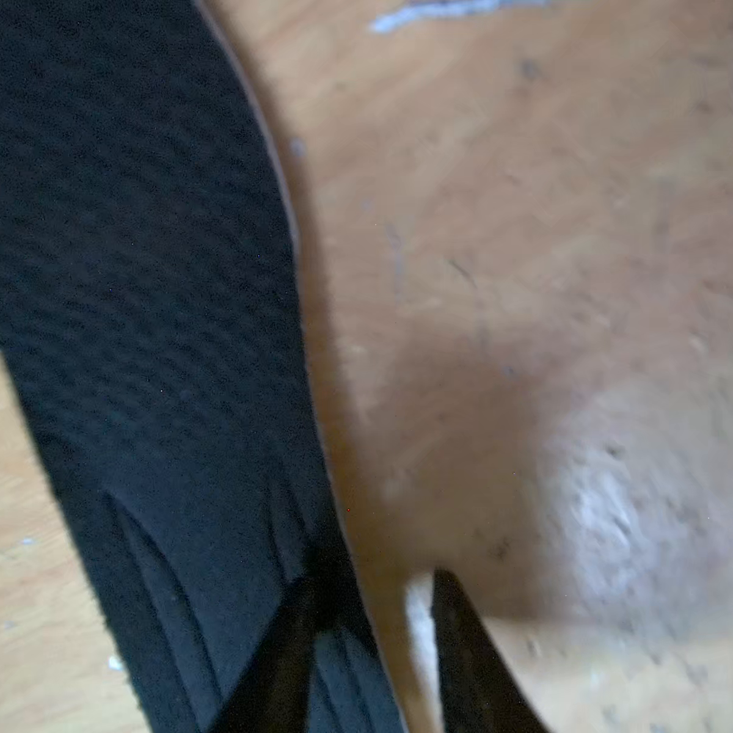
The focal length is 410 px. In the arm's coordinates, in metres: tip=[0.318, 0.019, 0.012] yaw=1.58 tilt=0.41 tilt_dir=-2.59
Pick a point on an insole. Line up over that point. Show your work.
Insole: pixel (138, 245)
Where the gripper would land: (363, 597)
Gap right in the image ≈ -0.053 m
Gap up in the image ≈ 0.074 m
Image right, in the arm's axes = (cos(yaw), sin(yaw)) = (cos(1.58), sin(1.58)) = (-0.009, 1.000)
Image up, in the arm's axes = (-sin(yaw), cos(yaw)) = (-1.000, -0.009)
Move = gap right * image right + gap up * image up = -0.053 * (-0.009, 1.000) + 0.074 * (-1.000, -0.009) = (-0.074, -0.054) m
New position = tip + move = (0.318, 0.019) + (-0.074, -0.054) = (0.244, -0.035) m
Length of the move = sqrt((-0.074)^2 + (-0.054)^2) = 0.092 m
Lined up before the move (within 0.02 m)? 0.092 >= 0.02, so no
